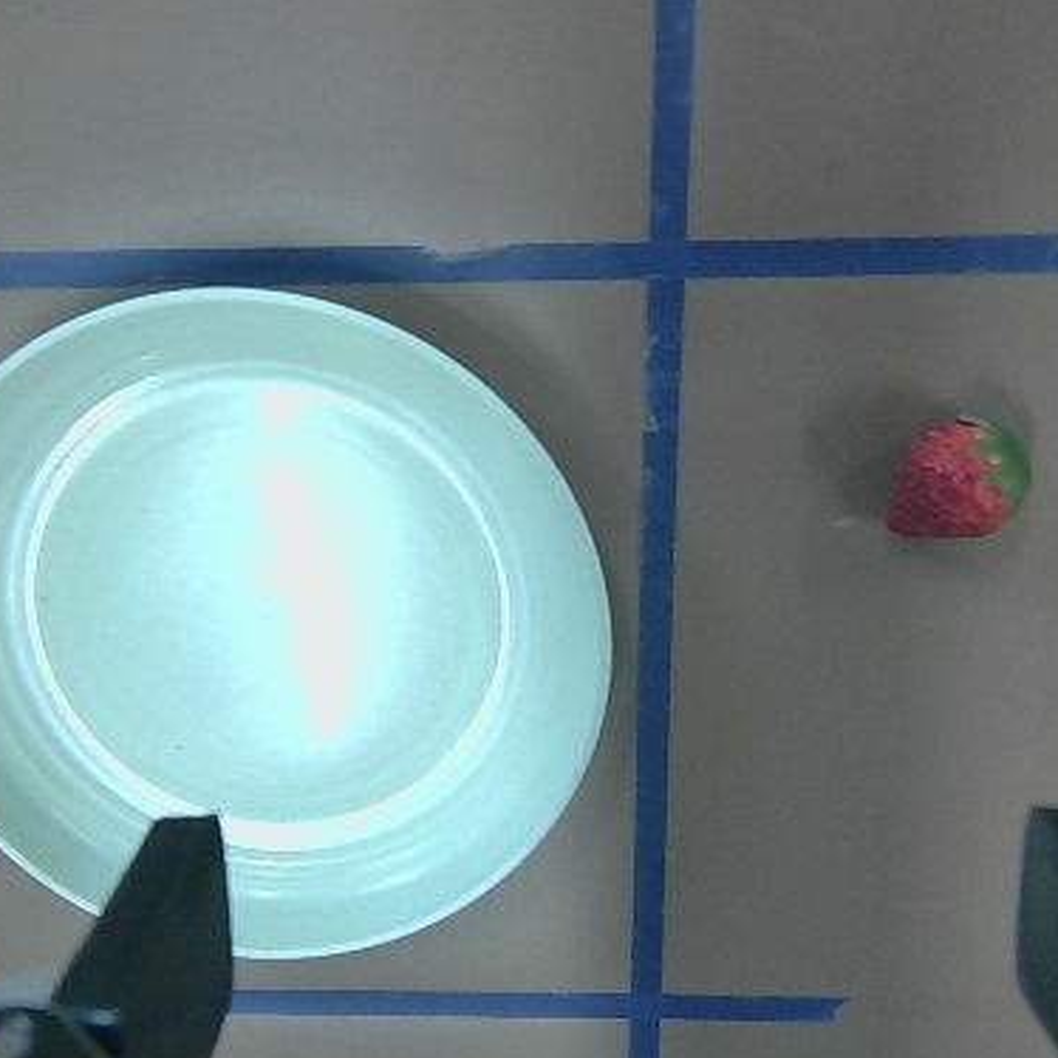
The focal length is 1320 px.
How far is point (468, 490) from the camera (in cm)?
35.6
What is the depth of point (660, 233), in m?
0.34
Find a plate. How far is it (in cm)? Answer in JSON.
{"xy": [253, 612], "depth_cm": 37.3}
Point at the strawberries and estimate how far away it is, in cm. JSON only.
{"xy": [960, 479], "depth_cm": 33.1}
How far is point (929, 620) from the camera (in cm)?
37.1
